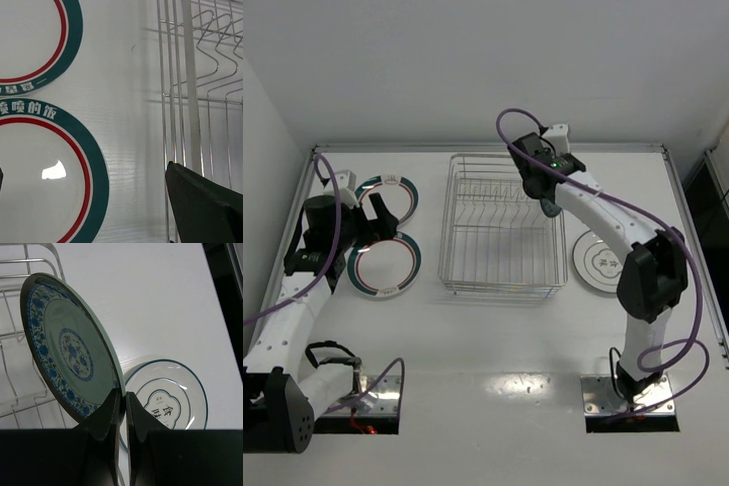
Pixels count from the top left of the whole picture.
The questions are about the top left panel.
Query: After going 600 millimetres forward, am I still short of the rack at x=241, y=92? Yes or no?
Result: No
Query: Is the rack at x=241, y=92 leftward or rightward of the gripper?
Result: Right
